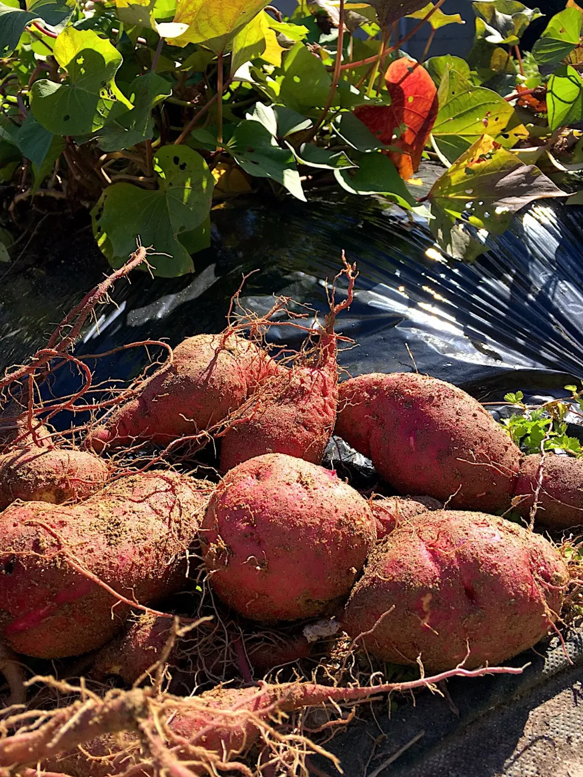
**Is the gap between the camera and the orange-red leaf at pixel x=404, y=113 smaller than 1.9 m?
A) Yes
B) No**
A)

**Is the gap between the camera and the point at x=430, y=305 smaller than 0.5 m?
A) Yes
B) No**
B)

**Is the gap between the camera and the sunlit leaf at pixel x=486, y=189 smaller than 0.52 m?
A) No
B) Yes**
A)

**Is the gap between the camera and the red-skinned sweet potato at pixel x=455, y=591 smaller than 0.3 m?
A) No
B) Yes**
A)

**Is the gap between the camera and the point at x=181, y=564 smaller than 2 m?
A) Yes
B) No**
A)

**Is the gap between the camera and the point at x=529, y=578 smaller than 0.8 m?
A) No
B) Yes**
B)

